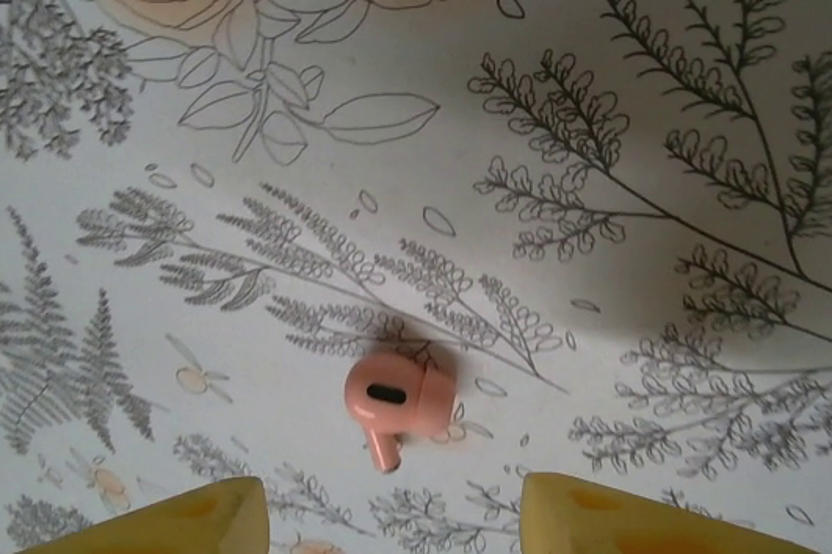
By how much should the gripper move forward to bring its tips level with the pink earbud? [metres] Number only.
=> 0.026
